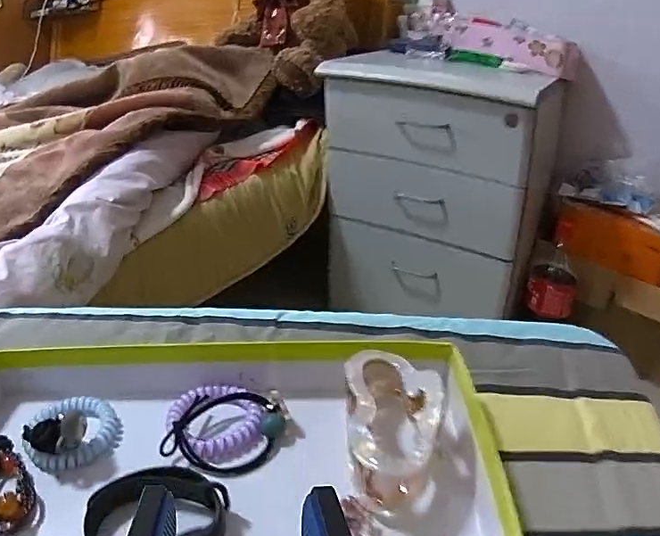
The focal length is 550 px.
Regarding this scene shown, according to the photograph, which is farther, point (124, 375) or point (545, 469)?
point (124, 375)

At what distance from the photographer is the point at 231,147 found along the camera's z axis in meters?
1.01

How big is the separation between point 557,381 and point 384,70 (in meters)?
0.75

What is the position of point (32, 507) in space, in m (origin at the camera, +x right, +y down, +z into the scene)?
(-0.140, 0.111, 0.215)

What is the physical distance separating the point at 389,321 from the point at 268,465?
0.15 metres

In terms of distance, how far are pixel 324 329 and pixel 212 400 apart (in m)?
0.10

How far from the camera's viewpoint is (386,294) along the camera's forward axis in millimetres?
1121

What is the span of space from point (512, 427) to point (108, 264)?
1.857 feet

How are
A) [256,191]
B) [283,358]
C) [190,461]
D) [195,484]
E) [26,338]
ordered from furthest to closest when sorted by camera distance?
[256,191], [26,338], [283,358], [190,461], [195,484]

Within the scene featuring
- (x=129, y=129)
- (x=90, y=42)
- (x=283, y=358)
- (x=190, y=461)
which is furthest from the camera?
(x=90, y=42)

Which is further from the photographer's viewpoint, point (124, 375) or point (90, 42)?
point (90, 42)

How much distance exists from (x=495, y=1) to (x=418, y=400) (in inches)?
48.52

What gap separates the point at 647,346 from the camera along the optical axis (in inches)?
41.87

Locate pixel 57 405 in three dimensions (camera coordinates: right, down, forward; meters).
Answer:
(-0.153, 0.075, 0.275)

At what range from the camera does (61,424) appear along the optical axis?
9.62 inches

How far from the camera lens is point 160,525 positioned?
94 millimetres

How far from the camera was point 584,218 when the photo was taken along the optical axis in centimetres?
105.8

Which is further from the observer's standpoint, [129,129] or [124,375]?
[129,129]

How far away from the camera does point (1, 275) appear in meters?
0.55

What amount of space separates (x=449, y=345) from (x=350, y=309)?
0.89 meters

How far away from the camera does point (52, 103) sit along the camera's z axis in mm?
1215

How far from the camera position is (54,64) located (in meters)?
1.75

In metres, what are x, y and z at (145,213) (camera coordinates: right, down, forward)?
(-0.278, -0.089, 0.808)
